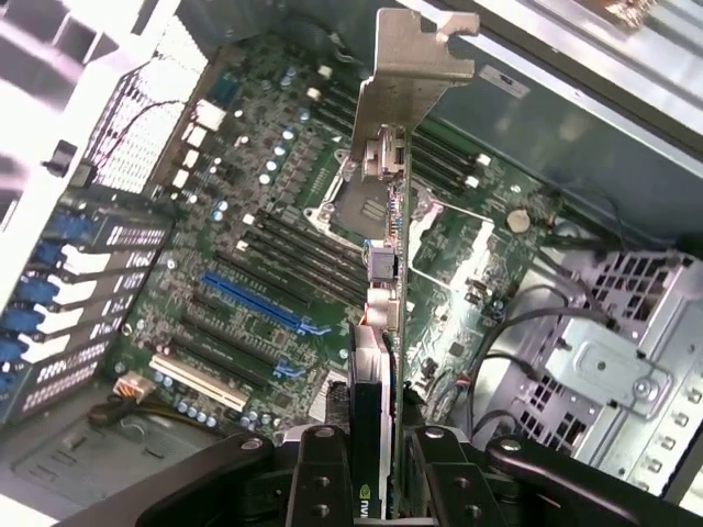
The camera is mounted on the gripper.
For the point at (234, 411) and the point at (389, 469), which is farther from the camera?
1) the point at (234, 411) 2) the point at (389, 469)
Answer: 1
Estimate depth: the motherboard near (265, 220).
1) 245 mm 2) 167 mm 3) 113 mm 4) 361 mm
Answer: 4
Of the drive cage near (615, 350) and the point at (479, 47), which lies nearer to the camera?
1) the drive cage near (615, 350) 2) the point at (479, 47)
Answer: 2
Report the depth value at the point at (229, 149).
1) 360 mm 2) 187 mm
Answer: 1
